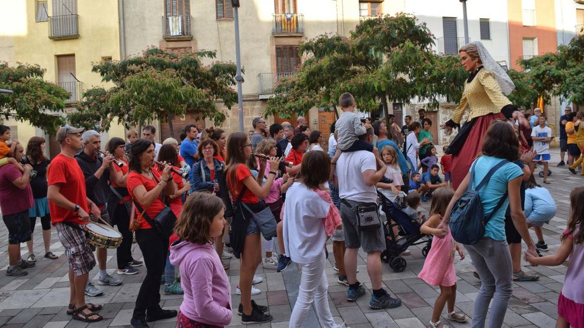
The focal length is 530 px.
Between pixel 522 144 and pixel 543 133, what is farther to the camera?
pixel 543 133

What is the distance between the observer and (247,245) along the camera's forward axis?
16.6ft

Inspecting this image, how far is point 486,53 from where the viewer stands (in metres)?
4.98

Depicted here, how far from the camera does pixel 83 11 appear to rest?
2830 centimetres

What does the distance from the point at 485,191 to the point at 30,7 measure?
3034 centimetres

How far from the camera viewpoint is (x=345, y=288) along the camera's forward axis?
19.4 ft

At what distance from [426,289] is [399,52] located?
8.59 meters

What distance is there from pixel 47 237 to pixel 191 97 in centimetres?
1065

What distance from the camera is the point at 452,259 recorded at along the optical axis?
4.73 metres

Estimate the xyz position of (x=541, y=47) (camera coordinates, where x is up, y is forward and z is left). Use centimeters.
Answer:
(715, 3278, -1529)

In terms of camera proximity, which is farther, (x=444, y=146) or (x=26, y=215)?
(x=444, y=146)

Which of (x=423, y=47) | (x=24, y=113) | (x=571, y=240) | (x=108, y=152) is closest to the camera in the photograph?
(x=571, y=240)

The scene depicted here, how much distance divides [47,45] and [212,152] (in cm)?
2558

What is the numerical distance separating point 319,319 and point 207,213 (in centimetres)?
227

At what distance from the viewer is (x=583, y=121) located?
51.2 ft

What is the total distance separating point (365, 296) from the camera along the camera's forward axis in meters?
5.60

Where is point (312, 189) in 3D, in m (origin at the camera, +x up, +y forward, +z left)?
(-0.21, 4.38, -0.17)

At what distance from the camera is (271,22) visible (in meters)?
28.7

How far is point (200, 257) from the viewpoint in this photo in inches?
123

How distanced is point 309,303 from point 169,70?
1664 centimetres

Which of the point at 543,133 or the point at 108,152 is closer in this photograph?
the point at 108,152

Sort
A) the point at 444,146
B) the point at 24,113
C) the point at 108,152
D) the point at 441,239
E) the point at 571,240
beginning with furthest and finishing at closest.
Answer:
the point at 444,146 > the point at 24,113 > the point at 108,152 > the point at 441,239 > the point at 571,240

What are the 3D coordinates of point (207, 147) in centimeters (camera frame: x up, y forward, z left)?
(21, 673, 106)
